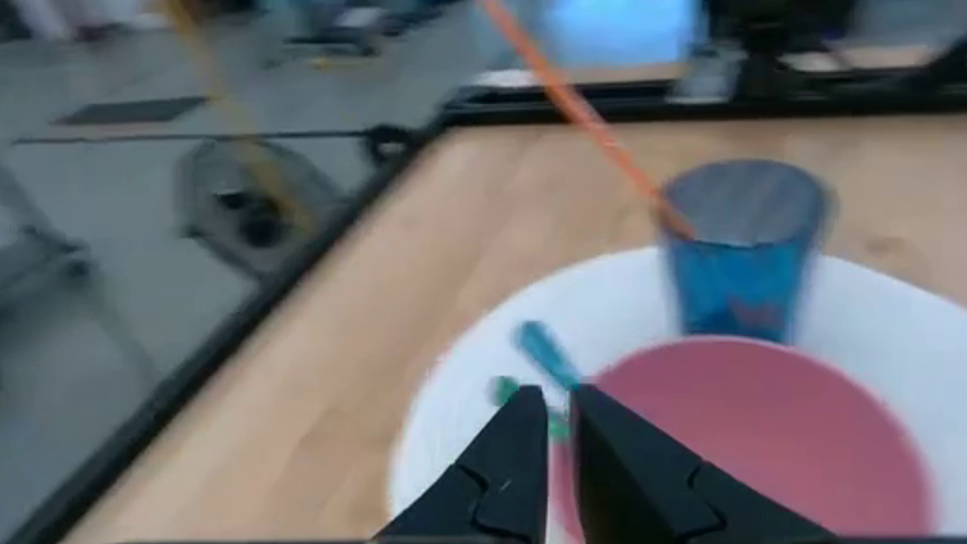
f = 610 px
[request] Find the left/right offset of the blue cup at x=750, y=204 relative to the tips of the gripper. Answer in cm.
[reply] 13.6 cm right
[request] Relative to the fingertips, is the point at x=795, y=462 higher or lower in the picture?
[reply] lower
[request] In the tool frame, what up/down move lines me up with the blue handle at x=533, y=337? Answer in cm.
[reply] 6.2 cm down
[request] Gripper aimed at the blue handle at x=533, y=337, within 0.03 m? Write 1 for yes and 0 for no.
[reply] 0
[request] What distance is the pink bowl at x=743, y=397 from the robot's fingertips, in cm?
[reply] 22.4 cm
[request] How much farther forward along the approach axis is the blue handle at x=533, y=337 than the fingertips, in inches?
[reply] 6.9 in
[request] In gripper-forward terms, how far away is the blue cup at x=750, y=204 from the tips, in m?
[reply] 0.251 m
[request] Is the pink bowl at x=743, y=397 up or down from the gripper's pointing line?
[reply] down
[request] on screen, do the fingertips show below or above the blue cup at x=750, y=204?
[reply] below
